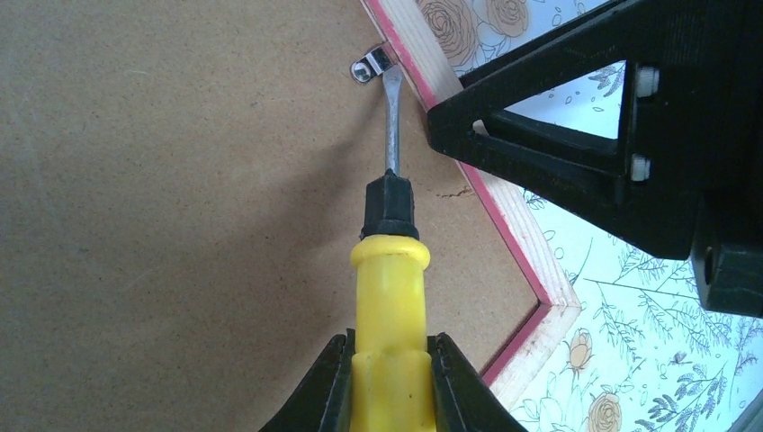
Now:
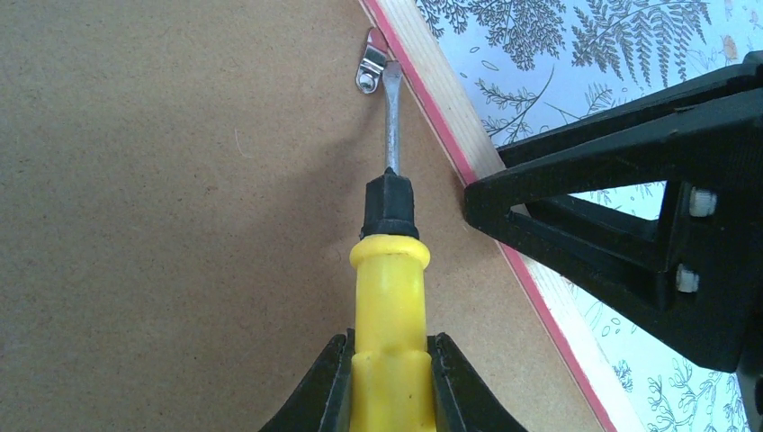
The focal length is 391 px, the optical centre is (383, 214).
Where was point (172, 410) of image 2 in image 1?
out of view
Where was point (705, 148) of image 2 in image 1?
moved
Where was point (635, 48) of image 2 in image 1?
out of view
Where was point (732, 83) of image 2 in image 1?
moved
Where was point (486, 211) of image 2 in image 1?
moved
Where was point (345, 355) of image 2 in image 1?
on the gripper
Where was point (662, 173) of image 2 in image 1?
moved
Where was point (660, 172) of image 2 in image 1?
moved
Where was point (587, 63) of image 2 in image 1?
out of view
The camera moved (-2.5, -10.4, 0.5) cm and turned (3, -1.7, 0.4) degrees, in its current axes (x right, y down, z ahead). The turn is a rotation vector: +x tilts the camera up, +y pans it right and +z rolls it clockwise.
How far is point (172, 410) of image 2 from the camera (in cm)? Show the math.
In image 1: out of view, so can't triangulate
Depth by eye ≈ 9.1 cm
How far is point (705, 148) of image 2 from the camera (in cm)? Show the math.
In image 1: it moved, so can't triangulate
Depth by eye ≈ 7.9 cm
